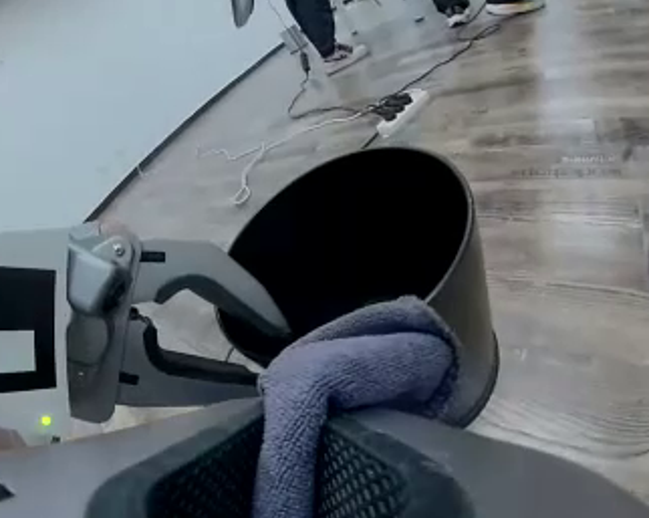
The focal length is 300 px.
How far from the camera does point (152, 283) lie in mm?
149

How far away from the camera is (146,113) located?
9.268ft

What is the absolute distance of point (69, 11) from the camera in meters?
1.950

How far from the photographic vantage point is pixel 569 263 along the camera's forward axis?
0.363m

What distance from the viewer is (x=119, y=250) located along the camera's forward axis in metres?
0.132

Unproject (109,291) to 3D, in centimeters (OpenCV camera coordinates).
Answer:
(-9.3, 1.5, 11.4)

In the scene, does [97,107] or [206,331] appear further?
[97,107]

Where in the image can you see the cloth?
(353, 353)

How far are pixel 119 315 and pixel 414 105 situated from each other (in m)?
0.906

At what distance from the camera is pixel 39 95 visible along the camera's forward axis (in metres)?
2.054

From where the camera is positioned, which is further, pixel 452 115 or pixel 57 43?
pixel 57 43

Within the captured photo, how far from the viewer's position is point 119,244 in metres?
0.131

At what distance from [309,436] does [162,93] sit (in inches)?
150.95

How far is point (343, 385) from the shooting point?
92 millimetres

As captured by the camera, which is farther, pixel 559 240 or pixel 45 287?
pixel 559 240

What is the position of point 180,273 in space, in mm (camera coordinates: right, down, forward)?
(-80, 8, 159)

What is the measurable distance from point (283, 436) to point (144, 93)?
12.457ft
